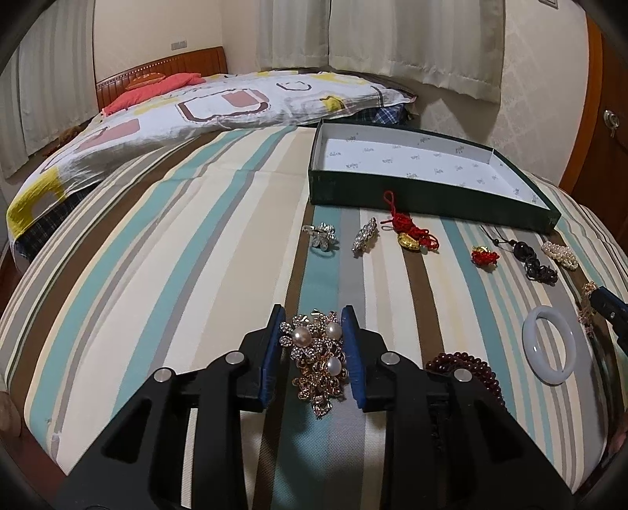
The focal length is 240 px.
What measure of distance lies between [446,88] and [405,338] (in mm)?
1013

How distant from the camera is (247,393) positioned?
0.06 meters

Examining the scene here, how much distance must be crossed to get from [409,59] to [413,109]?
0.24 metres

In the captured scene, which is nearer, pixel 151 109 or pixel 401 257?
pixel 401 257

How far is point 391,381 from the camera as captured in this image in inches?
2.63

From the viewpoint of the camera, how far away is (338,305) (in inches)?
5.87

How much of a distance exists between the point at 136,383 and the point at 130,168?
0.41m

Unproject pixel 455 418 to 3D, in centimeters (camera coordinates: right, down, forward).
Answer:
(4.0, 4.6, 4.7)

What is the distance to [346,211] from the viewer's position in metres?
0.22

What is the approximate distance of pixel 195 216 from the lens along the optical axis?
0.21 metres

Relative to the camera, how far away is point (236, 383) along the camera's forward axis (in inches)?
2.55

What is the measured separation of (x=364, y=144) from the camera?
35.8 cm

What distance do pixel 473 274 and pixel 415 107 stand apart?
1.03m

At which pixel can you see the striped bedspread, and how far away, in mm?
(177, 243), 186 mm

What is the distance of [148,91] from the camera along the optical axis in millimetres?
1260

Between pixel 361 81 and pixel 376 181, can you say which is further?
pixel 361 81

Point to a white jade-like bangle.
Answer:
(548, 348)

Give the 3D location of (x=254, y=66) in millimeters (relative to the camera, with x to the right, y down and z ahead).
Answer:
(-539, -1693, 1652)
